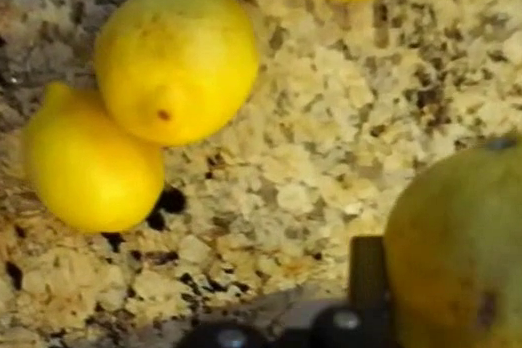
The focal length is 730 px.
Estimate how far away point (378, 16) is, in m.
0.315
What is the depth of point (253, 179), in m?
0.360
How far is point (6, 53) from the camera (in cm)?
34.8
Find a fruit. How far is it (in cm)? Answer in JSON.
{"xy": [176, 47], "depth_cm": 27.3}
